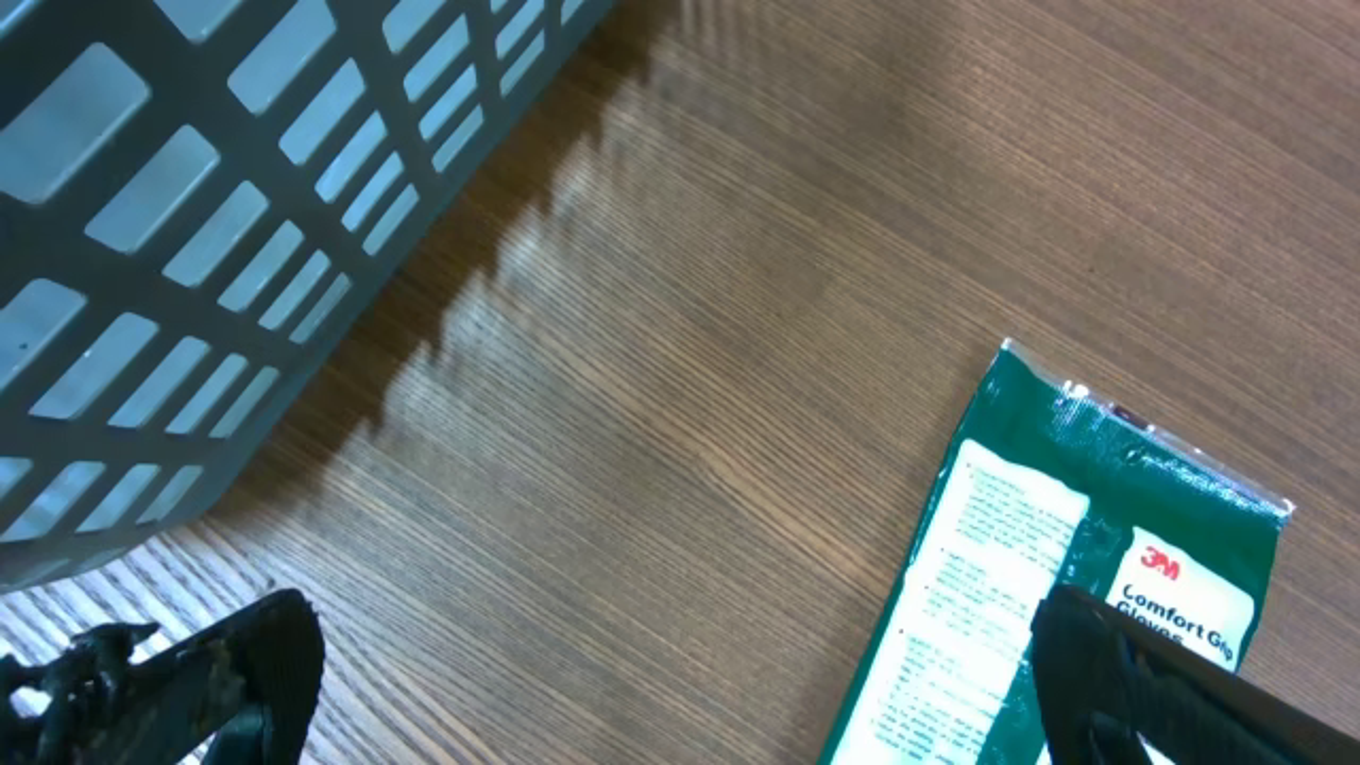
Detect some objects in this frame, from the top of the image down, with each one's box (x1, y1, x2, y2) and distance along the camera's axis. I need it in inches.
1. dark gray plastic basket: [0, 0, 610, 591], 6.0 in
2. green glove package: [820, 340, 1292, 765], 10.5 in

